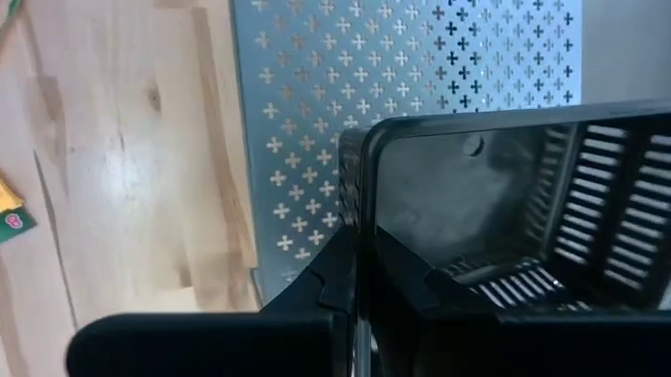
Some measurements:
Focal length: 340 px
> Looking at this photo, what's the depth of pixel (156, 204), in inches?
11 inches.
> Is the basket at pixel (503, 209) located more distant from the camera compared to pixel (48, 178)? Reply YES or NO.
NO.
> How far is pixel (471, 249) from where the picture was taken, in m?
0.17 meters.
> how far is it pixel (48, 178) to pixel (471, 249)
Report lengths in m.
0.29 meters.
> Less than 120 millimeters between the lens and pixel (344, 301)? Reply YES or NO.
YES.
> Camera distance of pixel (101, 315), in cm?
27 centimeters.
